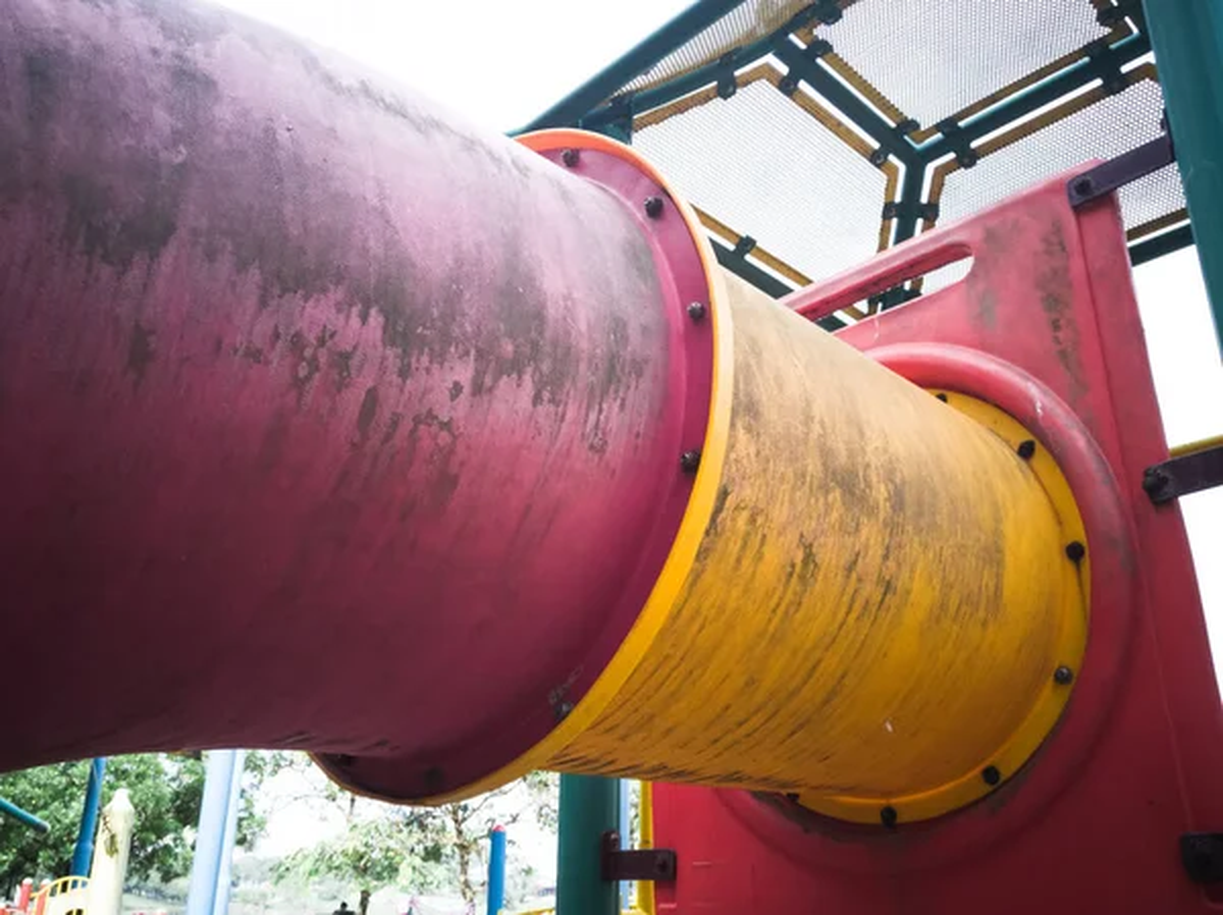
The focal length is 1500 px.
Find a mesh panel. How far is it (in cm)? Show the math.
Position in the image: (773, 178)
Opposite edges: (667, 119), (877, 235)
Apparent span = √((877 − 667)² + (235 − 119)²) = 240 px
Real span ≈ 62.7 cm
Distance from the camera = focal length × real span ÷ apparent span = 1500 × 62.7 ÷ 240 = 391.9 cm
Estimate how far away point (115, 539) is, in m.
1.66
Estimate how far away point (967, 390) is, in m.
3.03
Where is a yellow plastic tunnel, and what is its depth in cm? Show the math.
Position in the image: (842, 594)
Opposite edges: (738, 783), (946, 398)
Apparent span = √((946 − 738)² + (783 − 398)²) = 438 px
Real span ≈ 66.8 cm
Distance from the camera = focal length × real span ÷ apparent span = 1500 × 66.8 ÷ 438 = 228.8 cm
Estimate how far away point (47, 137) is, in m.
1.61
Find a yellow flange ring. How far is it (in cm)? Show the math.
Position in the image: (1062, 651)
Opposite edges: (940, 814), (1058, 467)
Apparent span = √((1058 − 940)² + (814 − 467)²) = 367 px
Real span ≈ 66.3 cm
Distance from the camera = focal length × real span ÷ apparent span = 1500 × 66.3 ÷ 367 = 271.0 cm
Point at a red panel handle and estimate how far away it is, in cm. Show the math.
Position in the image: (883, 272)
Opposite edges: (791, 308), (971, 235)
Apparent span = √((971 − 791)² + (308 − 235)²) = 194 px
Real span ≈ 41.8 cm
Distance from the camera = focal length × real span ÷ apparent span = 1500 × 41.8 ÷ 194 = 323.2 cm
